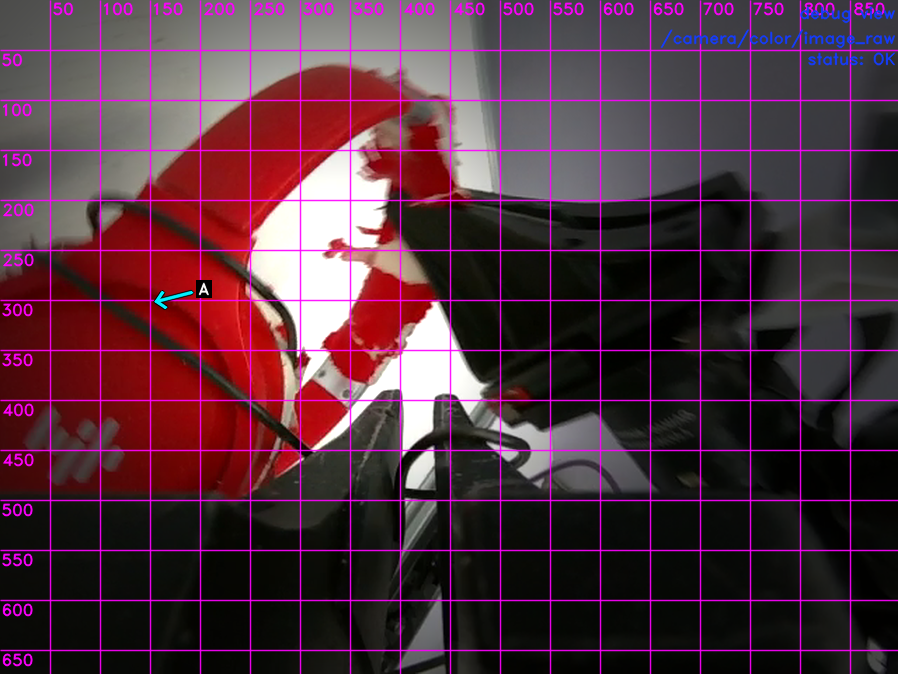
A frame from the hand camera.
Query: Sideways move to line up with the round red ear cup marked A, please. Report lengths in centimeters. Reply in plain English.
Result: Estimate: 5.8 centimetres to the left.
